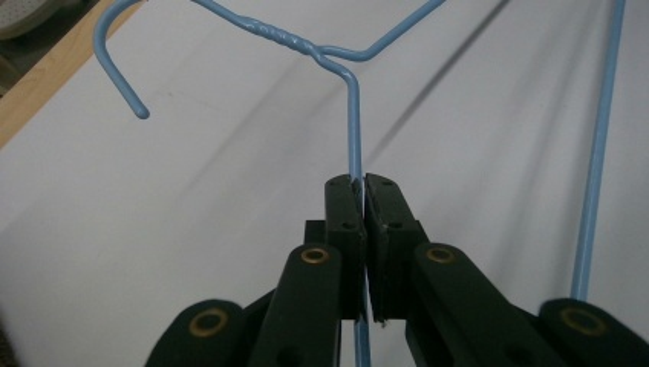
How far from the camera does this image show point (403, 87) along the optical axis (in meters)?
0.18

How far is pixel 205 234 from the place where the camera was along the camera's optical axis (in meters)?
0.18

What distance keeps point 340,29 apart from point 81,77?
205 millimetres

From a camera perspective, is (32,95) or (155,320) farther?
(32,95)

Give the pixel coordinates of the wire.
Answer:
[354, 121]

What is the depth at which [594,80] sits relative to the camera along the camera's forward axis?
0.16 metres

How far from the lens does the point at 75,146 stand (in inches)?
9.08

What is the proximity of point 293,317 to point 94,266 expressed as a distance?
0.630ft

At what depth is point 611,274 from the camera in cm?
12.8

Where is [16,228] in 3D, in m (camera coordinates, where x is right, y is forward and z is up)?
(-0.203, 0.218, -0.030)

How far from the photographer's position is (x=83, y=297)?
0.18 meters

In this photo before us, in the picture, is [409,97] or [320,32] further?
[320,32]

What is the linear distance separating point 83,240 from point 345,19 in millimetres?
212

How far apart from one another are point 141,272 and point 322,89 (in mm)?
145

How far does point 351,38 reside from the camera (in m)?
0.20

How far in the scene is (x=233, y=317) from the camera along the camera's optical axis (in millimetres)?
54

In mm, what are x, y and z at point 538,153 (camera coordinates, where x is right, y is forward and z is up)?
(99, 151, 13)

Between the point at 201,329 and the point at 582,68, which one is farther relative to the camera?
the point at 582,68
